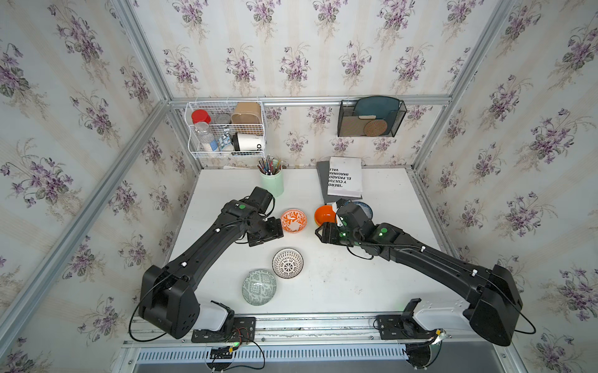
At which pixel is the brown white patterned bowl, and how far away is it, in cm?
(287, 263), 87.7 cm
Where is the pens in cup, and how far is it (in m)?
(268, 165), 1.042 m
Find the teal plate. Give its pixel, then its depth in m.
(385, 108), 0.972 m
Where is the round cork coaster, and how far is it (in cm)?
(372, 128), 99.0 cm
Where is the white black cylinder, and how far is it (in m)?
(241, 142), 0.937 m
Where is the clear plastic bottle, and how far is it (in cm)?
(204, 133), 86.8 cm
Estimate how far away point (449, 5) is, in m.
0.746
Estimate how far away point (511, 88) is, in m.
0.732
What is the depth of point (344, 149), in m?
1.195
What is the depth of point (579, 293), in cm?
55.9
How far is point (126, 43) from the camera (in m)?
0.759
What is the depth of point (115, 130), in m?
0.716
